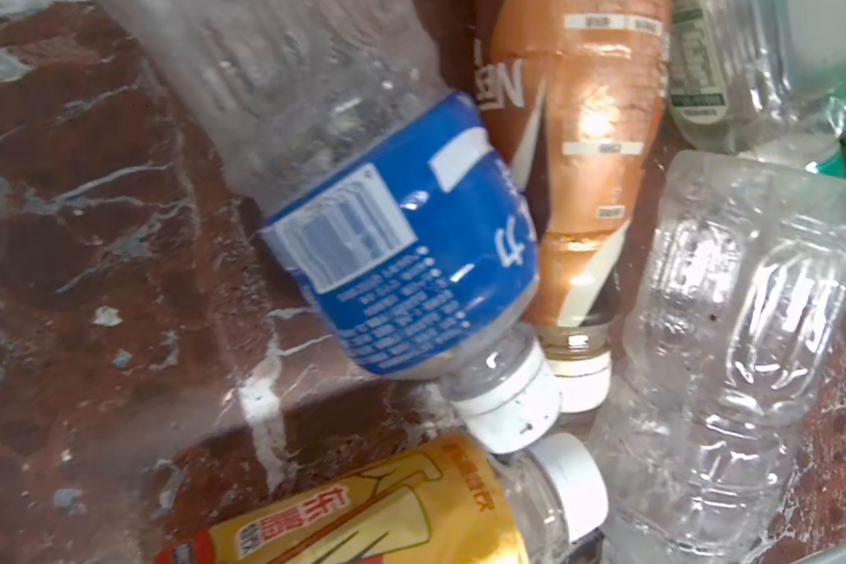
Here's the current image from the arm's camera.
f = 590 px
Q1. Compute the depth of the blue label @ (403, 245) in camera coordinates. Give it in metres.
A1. 0.130 m

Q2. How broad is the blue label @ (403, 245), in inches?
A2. 2.2 in

